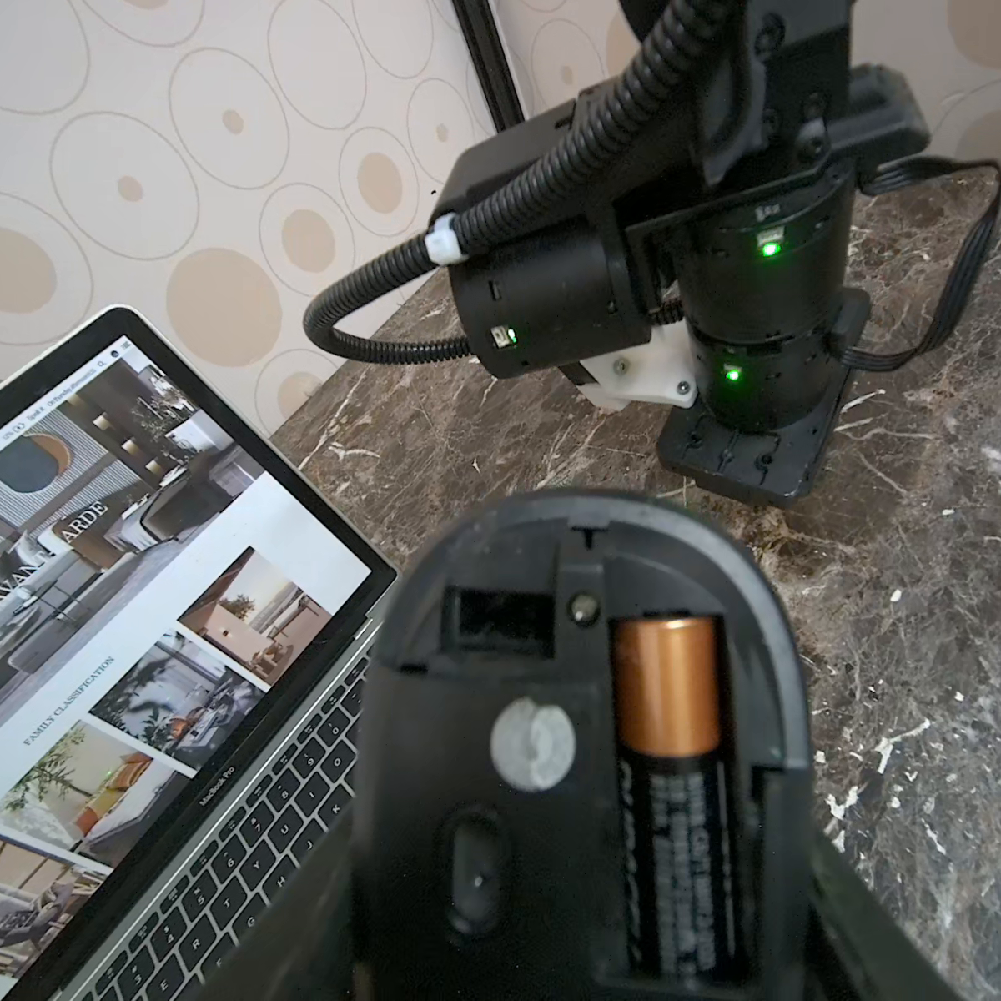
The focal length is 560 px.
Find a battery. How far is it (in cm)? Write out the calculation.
Pixel: (664, 651)
Edges: (621, 803), (728, 796)
Apparent span = √((728 - 621)² + (803 - 796)²) = 107 px
Physical span ≈ 1.3 cm
Distance from the camera = focal length · physical span / apparent span = 560 · 1.3 / 107 = 6.8 cm
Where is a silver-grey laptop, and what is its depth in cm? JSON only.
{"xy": [80, 613], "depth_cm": 27.3}
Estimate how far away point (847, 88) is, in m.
0.123
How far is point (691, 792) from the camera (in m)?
0.066
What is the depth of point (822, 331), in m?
0.192
